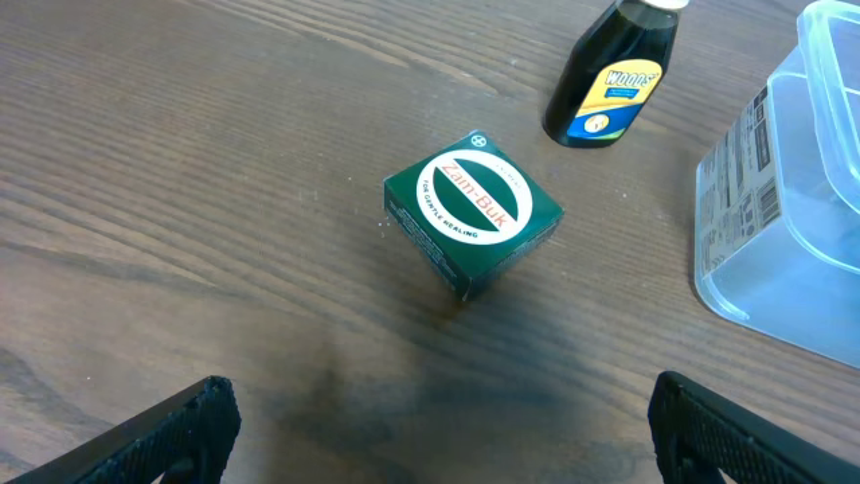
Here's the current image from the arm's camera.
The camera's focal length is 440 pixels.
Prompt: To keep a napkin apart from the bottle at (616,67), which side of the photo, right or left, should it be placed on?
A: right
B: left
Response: B: left

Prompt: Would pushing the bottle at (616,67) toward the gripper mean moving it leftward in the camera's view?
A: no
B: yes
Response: B: yes

